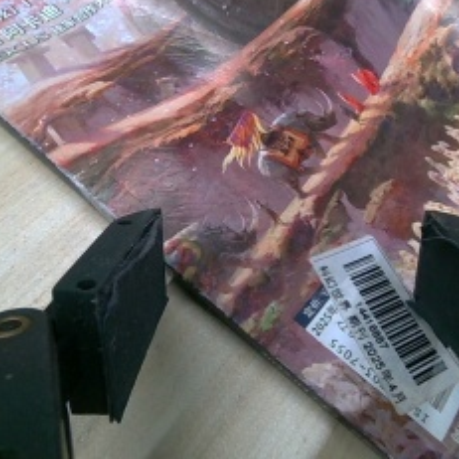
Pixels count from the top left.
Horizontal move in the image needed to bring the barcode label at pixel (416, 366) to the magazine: left.
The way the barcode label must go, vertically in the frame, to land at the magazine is up.
